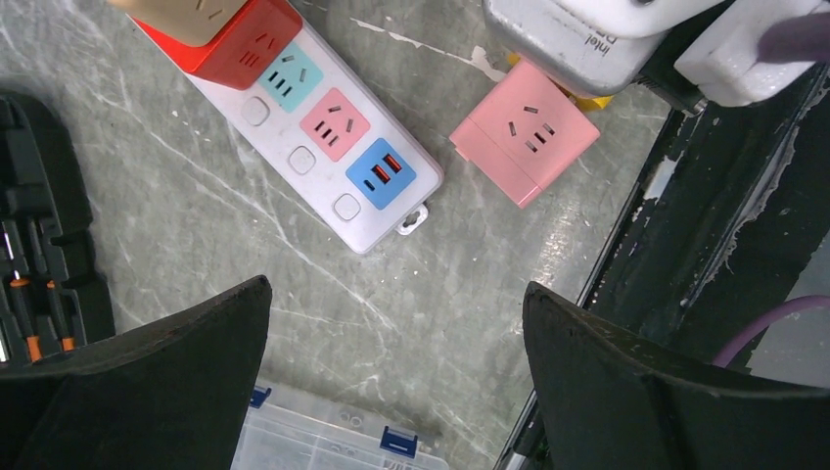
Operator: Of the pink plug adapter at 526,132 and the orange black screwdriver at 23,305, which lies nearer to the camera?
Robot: the pink plug adapter
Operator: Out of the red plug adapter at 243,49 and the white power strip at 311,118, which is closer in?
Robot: the red plug adapter
